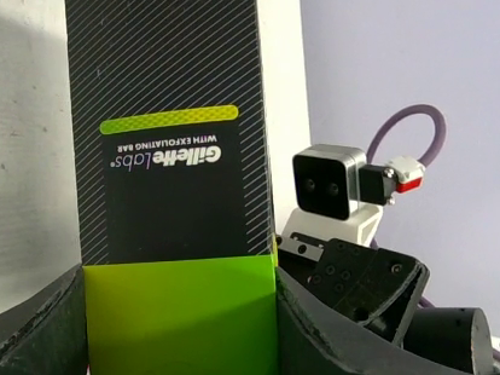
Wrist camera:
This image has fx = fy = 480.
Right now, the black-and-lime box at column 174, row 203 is 1.3 in from the gripper tips.
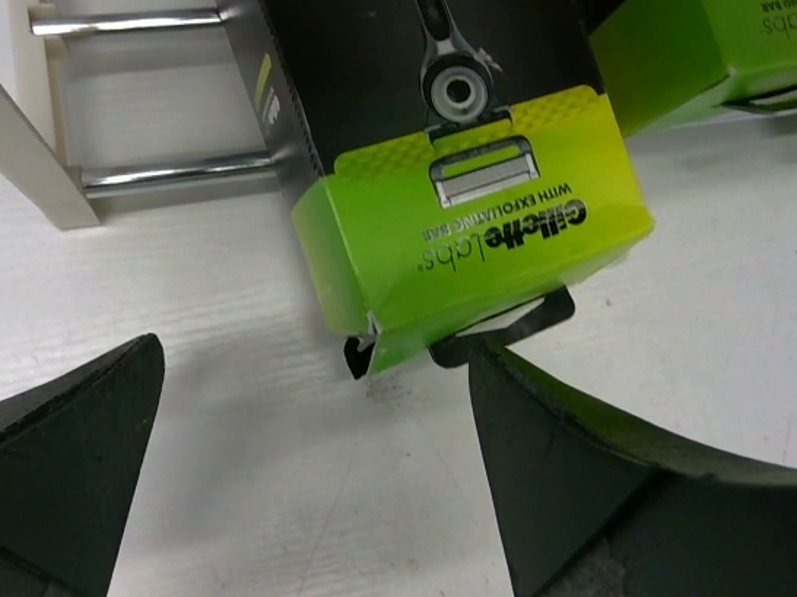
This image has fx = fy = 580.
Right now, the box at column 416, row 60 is 3.4 in from the gripper tips.
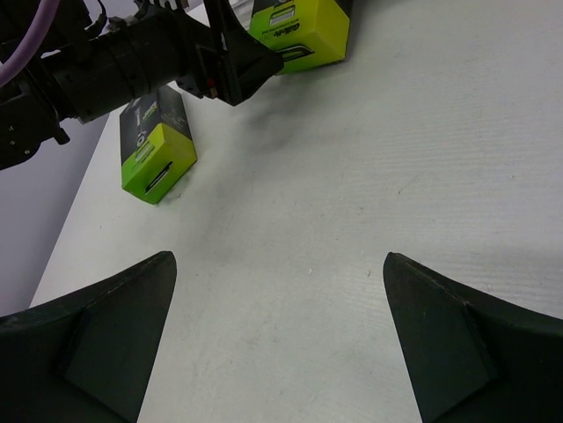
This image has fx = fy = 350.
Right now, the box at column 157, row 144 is 14.0 in from the gripper tips.
